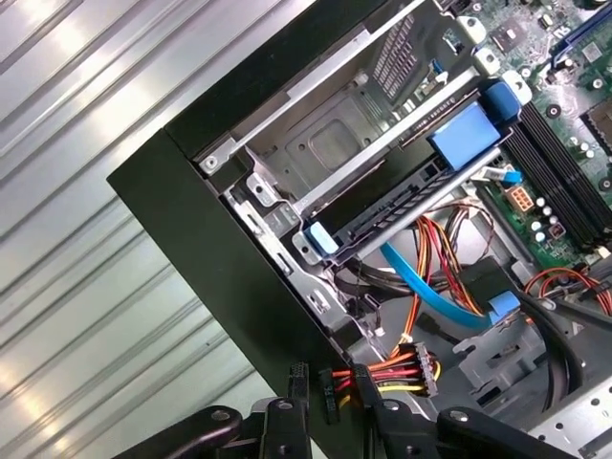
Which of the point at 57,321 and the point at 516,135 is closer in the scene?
the point at 516,135

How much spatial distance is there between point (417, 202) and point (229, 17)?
25.6cm

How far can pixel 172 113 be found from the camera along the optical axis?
340 millimetres

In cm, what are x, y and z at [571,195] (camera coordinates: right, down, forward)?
(21.8, -3.2, 30.8)

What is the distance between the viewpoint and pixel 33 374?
360 millimetres

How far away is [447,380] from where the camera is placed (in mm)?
319

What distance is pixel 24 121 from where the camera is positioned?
0.343m

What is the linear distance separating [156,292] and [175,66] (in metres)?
0.206

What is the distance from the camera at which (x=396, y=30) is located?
0.221m

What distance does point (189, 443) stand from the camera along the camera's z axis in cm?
8.8

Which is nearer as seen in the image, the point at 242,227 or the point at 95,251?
the point at 242,227

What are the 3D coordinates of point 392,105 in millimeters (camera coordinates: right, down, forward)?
(72, -107, 312)

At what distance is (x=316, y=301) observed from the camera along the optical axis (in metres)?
0.173

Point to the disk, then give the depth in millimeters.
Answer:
[392,203], 184 millimeters

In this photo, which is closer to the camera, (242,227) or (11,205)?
(242,227)

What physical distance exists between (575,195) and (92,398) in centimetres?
47.0

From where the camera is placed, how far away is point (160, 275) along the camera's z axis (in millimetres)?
351

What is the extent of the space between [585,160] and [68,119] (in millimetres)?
452
